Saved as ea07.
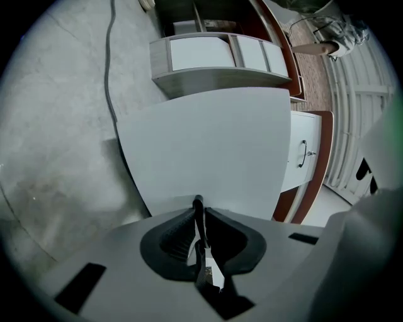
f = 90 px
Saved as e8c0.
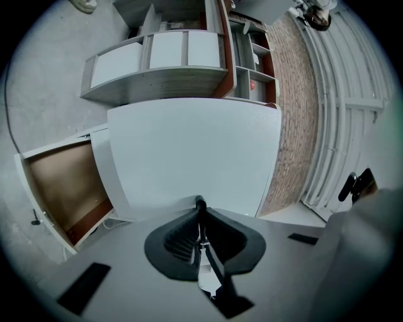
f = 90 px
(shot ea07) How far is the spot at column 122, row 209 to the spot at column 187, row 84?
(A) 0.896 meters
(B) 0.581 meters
B

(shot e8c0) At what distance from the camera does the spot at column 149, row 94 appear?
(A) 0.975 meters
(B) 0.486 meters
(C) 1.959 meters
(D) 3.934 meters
B

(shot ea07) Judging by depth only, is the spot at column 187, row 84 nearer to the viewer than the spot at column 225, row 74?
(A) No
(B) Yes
A

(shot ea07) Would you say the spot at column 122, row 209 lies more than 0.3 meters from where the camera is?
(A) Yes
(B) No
B

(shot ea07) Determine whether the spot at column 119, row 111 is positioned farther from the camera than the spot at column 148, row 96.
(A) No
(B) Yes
A

